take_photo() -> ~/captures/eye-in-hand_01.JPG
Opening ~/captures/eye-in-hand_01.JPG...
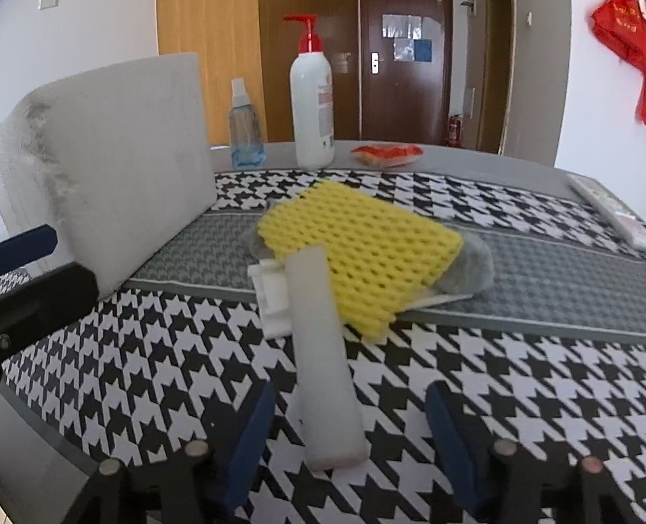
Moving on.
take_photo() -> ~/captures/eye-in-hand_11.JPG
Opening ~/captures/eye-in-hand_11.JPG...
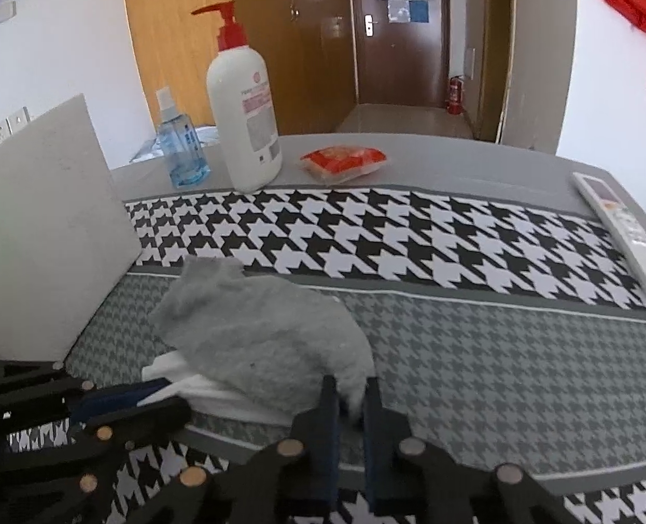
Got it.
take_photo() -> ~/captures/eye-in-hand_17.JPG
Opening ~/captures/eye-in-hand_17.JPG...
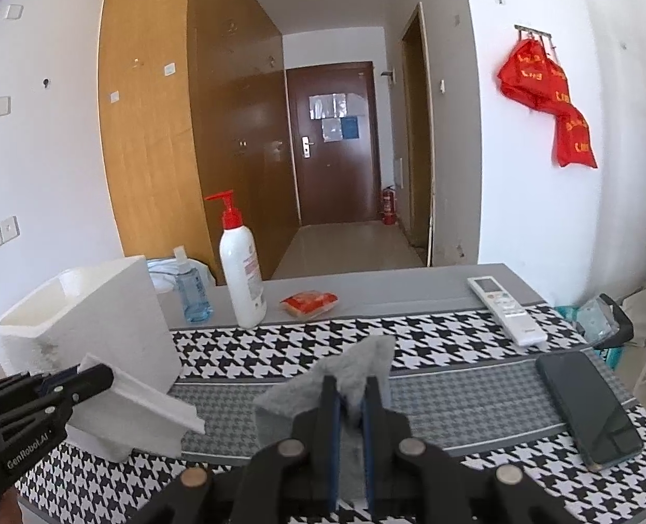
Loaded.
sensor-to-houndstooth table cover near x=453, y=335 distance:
15.0 inches.
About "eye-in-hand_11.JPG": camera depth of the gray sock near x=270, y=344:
6.0 inches.
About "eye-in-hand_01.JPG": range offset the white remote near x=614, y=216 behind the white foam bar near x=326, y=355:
4.2 inches.
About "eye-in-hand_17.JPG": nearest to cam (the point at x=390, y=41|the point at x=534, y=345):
The point at x=534, y=345.
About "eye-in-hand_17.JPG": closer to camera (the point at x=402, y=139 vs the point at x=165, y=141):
The point at x=165, y=141.
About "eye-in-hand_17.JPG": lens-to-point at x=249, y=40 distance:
80.7 inches.
